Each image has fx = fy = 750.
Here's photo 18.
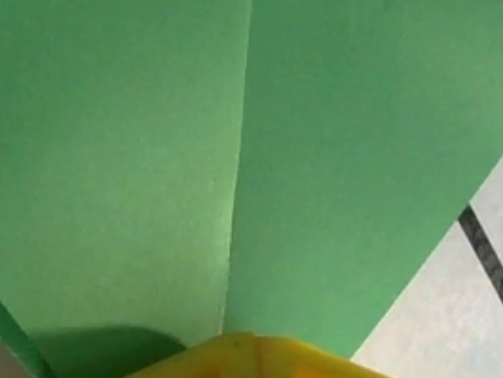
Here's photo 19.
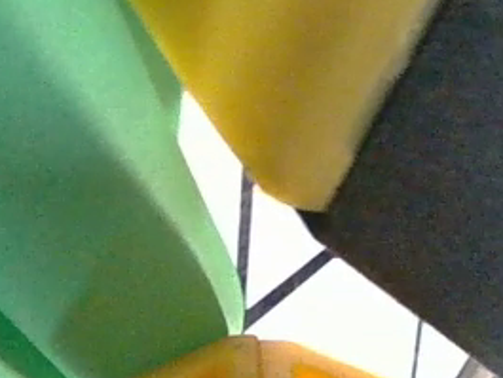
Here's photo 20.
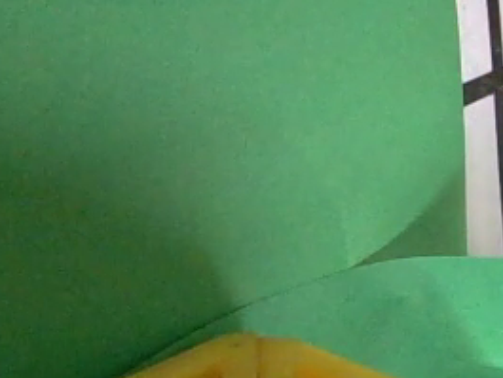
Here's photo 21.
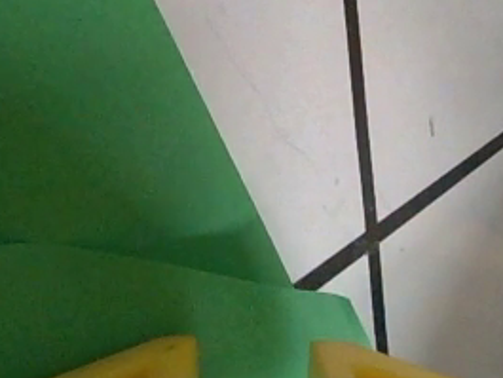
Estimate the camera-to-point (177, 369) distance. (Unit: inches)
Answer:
3.3 in
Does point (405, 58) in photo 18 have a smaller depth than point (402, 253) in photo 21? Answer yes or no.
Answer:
yes
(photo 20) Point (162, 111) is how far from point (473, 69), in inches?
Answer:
2.6 in
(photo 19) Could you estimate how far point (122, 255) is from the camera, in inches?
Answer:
3.2 in
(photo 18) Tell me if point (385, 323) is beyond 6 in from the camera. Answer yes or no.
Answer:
no
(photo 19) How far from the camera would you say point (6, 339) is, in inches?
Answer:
3.0 in
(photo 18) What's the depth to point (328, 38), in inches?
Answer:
4.2 in
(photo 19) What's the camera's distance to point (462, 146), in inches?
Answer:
2.3 in
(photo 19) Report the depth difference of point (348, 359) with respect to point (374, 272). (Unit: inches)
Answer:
4.2 in
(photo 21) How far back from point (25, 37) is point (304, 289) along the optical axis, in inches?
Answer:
1.9 in
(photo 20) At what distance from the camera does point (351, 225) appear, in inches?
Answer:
4.4 in
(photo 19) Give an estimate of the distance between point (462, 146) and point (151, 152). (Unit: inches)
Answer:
1.4 in
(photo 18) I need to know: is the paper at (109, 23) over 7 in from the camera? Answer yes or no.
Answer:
no
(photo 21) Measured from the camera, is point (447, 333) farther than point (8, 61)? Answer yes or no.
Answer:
yes
